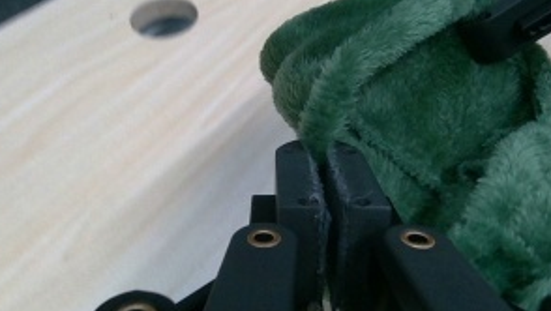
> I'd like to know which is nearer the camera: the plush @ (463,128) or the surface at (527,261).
the surface at (527,261)
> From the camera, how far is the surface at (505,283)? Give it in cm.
10.6 cm
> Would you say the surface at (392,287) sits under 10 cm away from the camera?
yep
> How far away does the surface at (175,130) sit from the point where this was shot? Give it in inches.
9.5 in
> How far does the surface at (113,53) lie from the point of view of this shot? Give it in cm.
27.9 cm
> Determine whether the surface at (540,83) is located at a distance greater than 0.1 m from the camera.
yep
